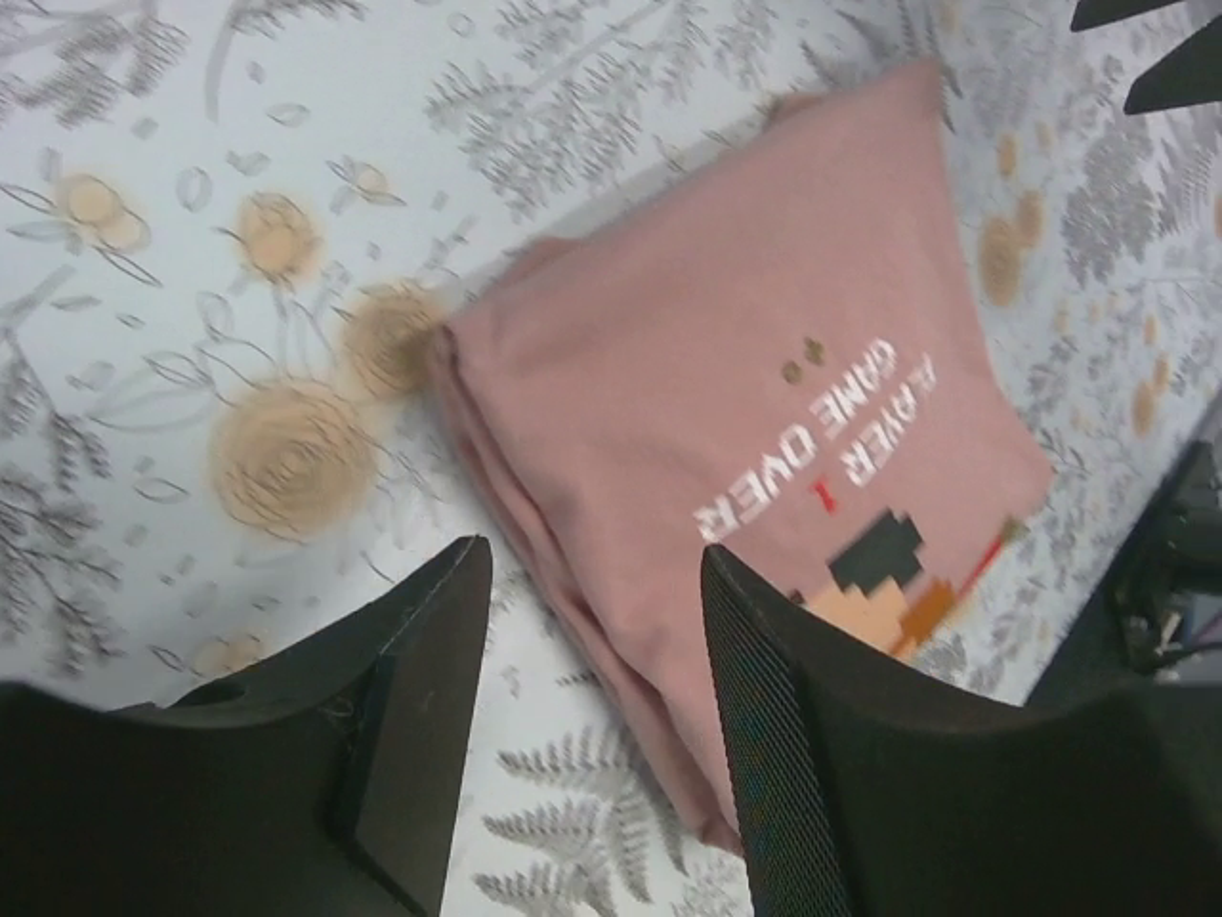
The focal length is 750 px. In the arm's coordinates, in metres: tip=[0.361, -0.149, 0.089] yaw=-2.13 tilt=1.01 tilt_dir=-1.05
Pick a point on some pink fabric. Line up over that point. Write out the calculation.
Pink fabric: pixel (655, 386)
Going straight down, the gripper lands at: (428, 521)
Error right in the picture ≈ 0.063 m
Error up in the picture ≈ 0.039 m
Picture right, in the arm's axes = (cos(yaw), sin(yaw)) = (cos(-2.13), sin(-2.13)) = (-0.531, -0.848)
Picture up, in the arm's axes = (-sin(yaw), cos(yaw)) = (0.848, -0.531)
Move = error right * picture right + error up * picture up = 0.063 * (-0.531, -0.848) + 0.039 * (0.848, -0.531) = (0.000, -0.074) m
New position = tip + move = (0.361, -0.149) + (0.000, -0.074) = (0.361, -0.223) m
Distance to move = sqrt(0.000^2 + (-0.074)^2) = 0.074 m
Lined up to begin with (within 0.02 m)? 0.074 >= 0.02, so no
